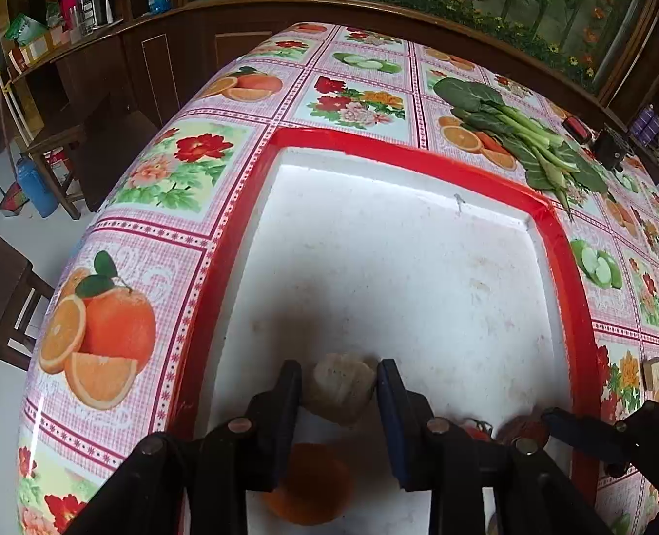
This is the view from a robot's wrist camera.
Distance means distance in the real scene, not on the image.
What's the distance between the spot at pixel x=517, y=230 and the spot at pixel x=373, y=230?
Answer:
Approximately 116 millimetres.
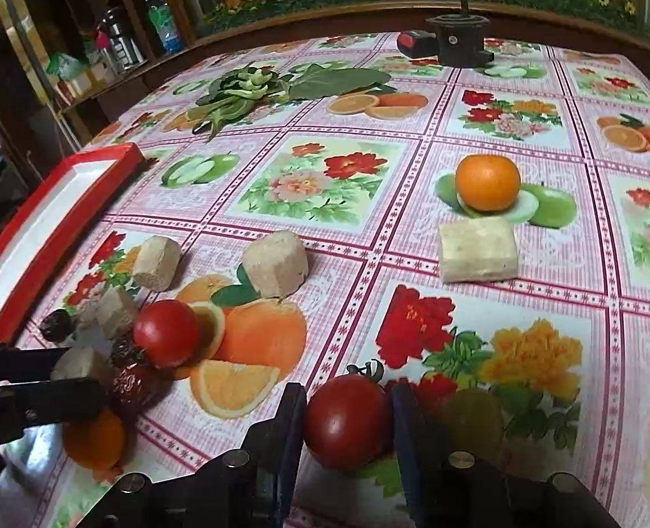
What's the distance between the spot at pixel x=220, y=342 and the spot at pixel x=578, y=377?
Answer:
Approximately 161 millimetres.
